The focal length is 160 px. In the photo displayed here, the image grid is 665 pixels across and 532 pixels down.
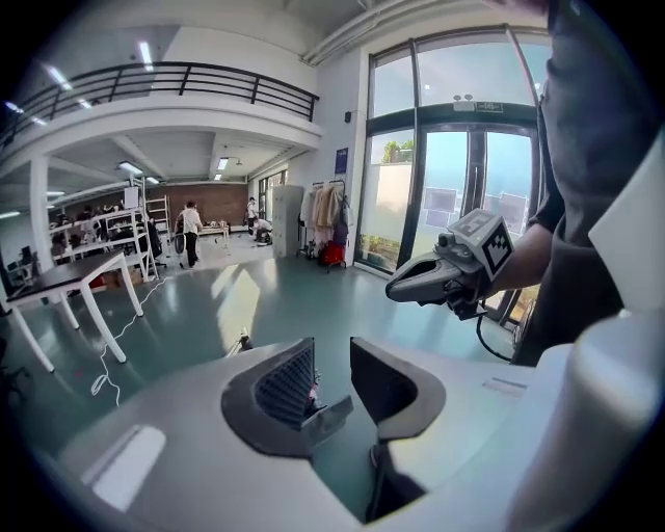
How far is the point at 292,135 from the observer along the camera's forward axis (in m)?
2.370

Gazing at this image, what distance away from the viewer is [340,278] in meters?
2.435

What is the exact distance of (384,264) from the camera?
264.3cm

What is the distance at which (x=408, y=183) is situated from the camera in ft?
6.723

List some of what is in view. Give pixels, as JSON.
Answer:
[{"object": "bag", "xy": [324, 416]}]

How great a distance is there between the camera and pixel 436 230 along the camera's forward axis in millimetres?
1890

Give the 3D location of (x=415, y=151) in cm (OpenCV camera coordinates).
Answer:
(115.0, -156.0, 178.5)

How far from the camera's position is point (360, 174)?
97.47 inches

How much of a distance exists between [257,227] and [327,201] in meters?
4.076

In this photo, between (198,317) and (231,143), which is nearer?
(198,317)

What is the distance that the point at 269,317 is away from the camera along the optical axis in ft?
4.781

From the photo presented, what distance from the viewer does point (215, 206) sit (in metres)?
5.485

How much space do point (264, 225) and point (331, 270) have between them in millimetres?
3875

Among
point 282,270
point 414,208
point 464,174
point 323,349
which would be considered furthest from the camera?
point 282,270

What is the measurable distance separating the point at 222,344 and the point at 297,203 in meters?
3.096

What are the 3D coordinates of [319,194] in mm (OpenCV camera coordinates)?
(-218, -1102, 2440)

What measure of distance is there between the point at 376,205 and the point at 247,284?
7.743 feet

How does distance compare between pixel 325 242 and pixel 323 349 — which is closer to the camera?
pixel 323 349
